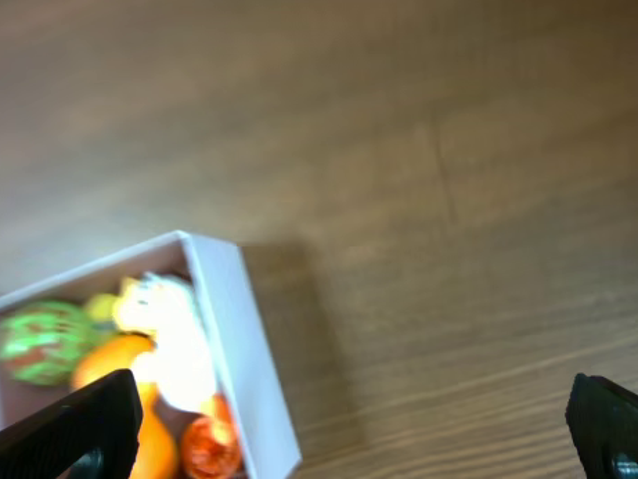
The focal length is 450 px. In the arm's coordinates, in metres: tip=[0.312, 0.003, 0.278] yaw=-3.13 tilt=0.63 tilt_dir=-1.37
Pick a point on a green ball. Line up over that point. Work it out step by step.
Green ball: pixel (44, 332)
Where the gripper would land: (411, 334)
Gap right in the image ≈ -0.270 m
Gap up in the image ≈ -0.001 m
Image right, in the arm's axes = (cos(yaw), sin(yaw)) = (cos(-3.13), sin(-3.13)) = (-1.000, -0.012)
Image up, in the arm's axes = (-sin(yaw), cos(yaw)) = (0.012, -1.000)
Move = gap right × image right + gap up × image up = -0.270 × (-1.000, -0.012) + (-0.001) × (0.012, -1.000) = (0.270, 0.004) m
Target = tip + move = (0.312, 0.003) + (0.270, 0.004) = (0.582, 0.007) m
Length of the move = √(0.270² + 0.004²) = 0.270 m
Lined up before moving (within 0.02 m)? 0.270 ≥ 0.02, so no
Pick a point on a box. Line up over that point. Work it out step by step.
Box: pixel (198, 251)
Where the gripper would land: (411, 334)
Gap right in the image ≈ -0.151 m
Gap up in the image ≈ 0.060 m
Image right, in the arm's axes = (cos(yaw), sin(yaw)) = (cos(-3.13), sin(-3.13)) = (-1.000, -0.012)
Image up, in the arm's axes = (-sin(yaw), cos(yaw)) = (0.012, -1.000)
Move = gap right × image right + gap up × image up = -0.151 × (-1.000, -0.012) + 0.060 × (0.012, -1.000) = (0.152, -0.058) m
Target = tip + move = (0.312, 0.003) + (0.152, -0.058) = (0.464, -0.055) m
Length of the move = √(0.152² + (-0.058)²) = 0.163 m
Lined up before moving (within 0.02 m)? 0.163 ≥ 0.02, so no
